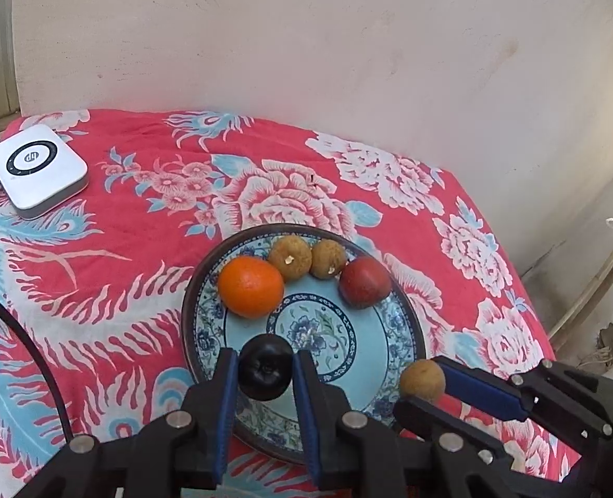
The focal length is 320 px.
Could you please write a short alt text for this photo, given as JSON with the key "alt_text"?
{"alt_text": "Black robotic grippers over a blue patterned plate of round fruit on a red floral cloth"}
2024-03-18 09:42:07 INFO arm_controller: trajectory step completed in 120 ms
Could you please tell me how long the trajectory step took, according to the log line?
The trajectory step took 120 ms.
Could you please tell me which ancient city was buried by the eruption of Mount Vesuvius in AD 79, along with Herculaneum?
Pompeii
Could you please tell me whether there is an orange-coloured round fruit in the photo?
Yes, there is.
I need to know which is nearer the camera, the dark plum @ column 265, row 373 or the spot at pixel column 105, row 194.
the dark plum @ column 265, row 373
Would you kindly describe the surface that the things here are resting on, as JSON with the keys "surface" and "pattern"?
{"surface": "cloth-covered table", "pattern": "red with pale flowers and blue leaves"}
